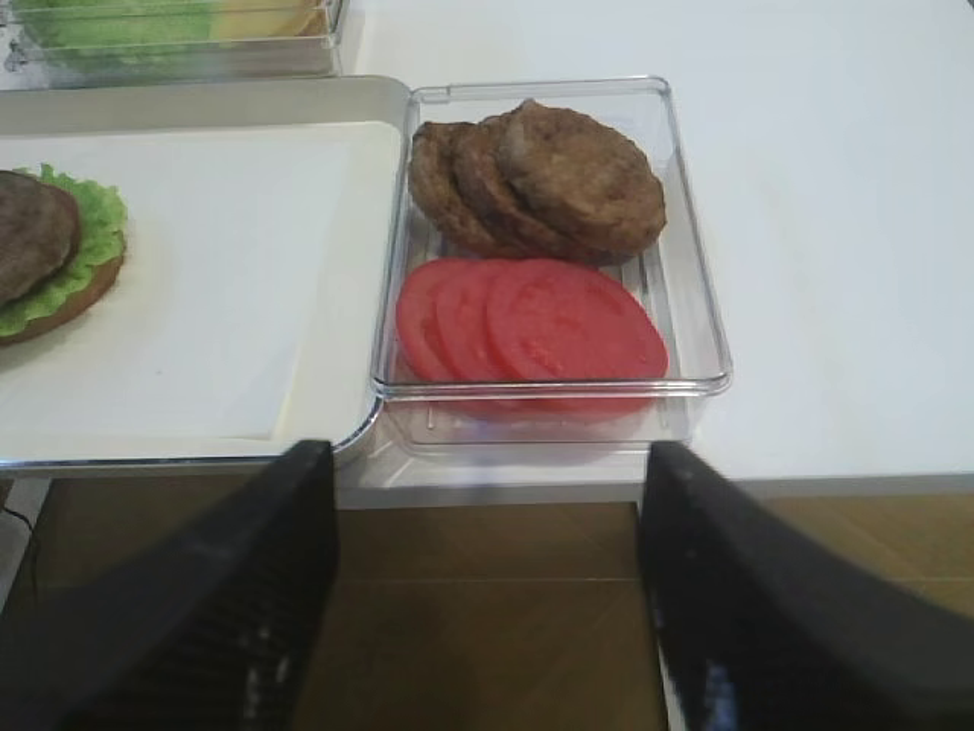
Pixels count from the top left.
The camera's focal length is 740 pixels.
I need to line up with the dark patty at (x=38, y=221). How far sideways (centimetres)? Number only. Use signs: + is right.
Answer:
-20.4
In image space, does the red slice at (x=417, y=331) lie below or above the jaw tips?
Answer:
above
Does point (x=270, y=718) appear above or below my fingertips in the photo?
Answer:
below
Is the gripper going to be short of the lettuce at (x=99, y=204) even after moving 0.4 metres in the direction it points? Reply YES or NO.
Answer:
NO
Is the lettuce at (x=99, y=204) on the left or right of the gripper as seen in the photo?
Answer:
left
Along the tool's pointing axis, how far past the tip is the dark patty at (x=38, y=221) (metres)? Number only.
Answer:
0.234
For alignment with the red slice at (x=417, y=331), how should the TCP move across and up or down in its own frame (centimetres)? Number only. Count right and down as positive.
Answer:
(-2.8, 3.9)
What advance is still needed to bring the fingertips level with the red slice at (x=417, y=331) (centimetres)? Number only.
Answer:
17.8
